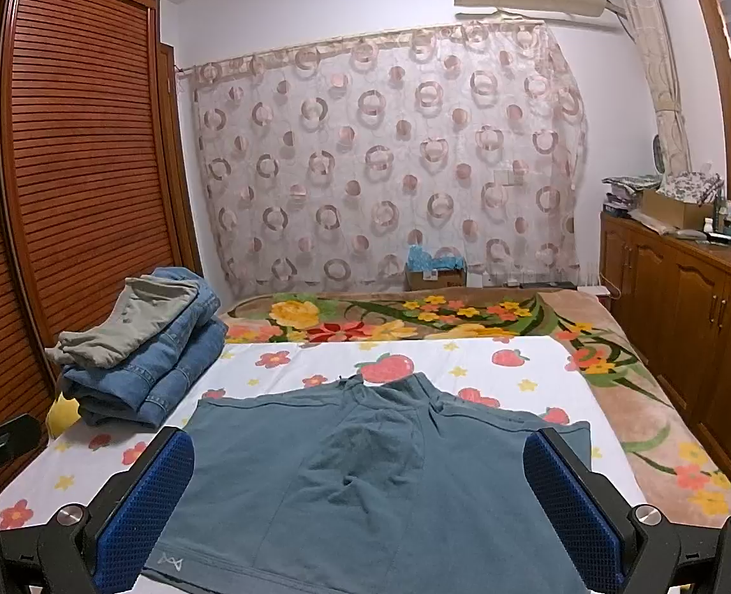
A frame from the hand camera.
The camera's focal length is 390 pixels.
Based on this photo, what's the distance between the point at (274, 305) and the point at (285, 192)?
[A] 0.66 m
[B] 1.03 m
[B] 1.03 m
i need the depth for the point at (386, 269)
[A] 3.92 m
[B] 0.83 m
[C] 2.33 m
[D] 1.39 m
[C] 2.33 m
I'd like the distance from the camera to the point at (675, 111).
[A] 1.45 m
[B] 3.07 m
[A] 1.45 m
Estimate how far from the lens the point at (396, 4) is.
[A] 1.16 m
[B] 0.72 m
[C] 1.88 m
[C] 1.88 m
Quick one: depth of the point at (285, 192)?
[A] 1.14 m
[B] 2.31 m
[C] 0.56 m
[B] 2.31 m
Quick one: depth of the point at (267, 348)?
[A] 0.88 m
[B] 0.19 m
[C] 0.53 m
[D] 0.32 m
[C] 0.53 m
